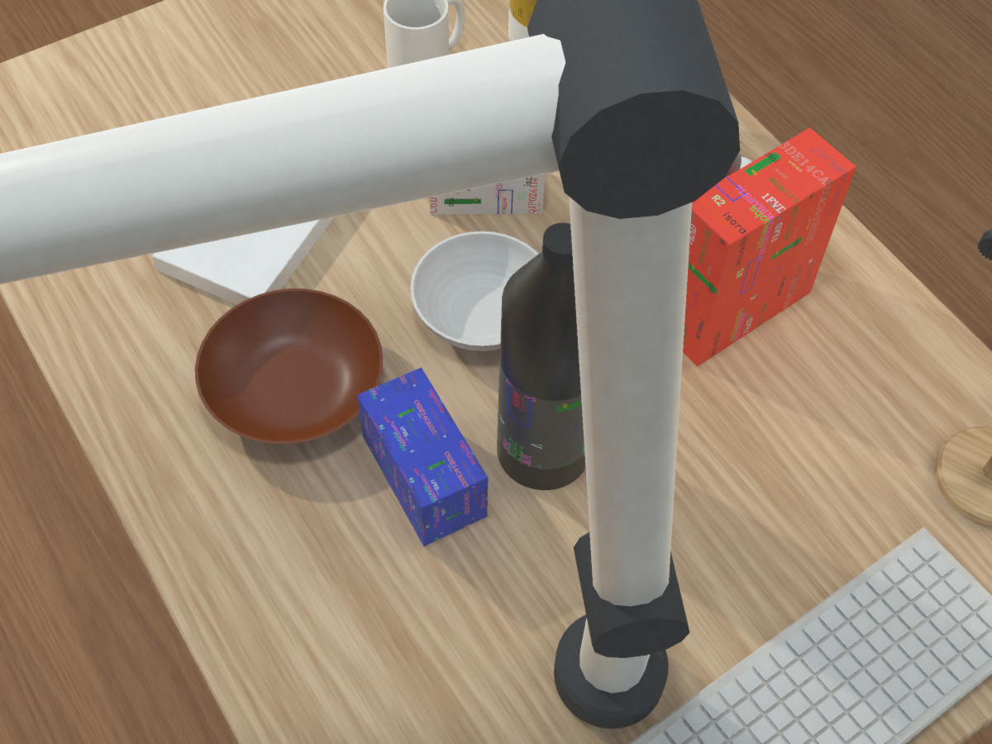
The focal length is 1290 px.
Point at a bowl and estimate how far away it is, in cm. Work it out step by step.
Pixel: (467, 287)
Opposite edges: (444, 339), (488, 231)
Size in the image = √((488 - 444)² + (339 - 231)²) = 117 px
Physical size ≈ 12.2 cm
Distance from the camera = focal length × physical size / size in the image = 1290 × 12.2 / 117 = 134.5 cm
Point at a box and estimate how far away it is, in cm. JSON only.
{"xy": [760, 240], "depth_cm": 114.7}
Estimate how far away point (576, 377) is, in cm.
103.9
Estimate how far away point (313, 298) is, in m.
1.265
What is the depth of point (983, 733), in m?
1.992
